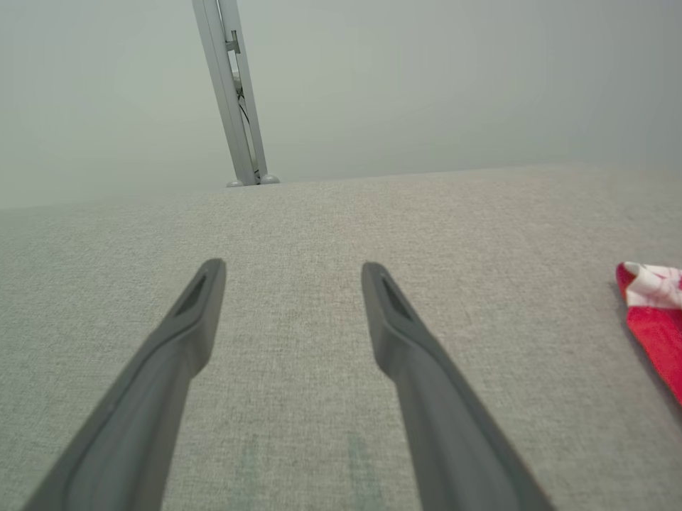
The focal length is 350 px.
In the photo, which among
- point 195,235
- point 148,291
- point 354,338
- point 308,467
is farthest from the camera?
point 195,235

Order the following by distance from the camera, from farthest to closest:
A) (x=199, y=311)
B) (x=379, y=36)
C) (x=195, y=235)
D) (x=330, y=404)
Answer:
(x=379, y=36) > (x=195, y=235) > (x=330, y=404) > (x=199, y=311)

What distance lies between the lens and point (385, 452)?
15.1cm

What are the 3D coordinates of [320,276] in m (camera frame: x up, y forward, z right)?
(-0.014, 0.239, -0.016)

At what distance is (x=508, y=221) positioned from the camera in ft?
0.947

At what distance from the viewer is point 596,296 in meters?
0.220

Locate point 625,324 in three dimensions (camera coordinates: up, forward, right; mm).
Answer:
(-37, 202, 152)

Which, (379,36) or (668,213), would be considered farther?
(379,36)

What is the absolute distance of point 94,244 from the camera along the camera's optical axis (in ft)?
0.960

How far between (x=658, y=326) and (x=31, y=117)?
3.029 feet

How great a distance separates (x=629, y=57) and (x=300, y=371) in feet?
2.317

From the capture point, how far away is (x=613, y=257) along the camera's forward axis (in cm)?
24.9

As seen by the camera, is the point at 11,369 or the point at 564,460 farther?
the point at 11,369

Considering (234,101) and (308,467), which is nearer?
(308,467)

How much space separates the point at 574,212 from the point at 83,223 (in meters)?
0.464

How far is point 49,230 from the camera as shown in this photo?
1.076 feet

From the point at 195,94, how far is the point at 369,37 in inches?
12.20

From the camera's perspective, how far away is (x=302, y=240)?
0.277 metres

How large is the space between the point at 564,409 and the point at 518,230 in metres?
0.146

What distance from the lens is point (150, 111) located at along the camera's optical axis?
595 mm

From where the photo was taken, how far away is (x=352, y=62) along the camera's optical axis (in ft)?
1.877

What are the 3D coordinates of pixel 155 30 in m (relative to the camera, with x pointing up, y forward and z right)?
(0.373, 0.523, -0.305)

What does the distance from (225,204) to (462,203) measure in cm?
22.9
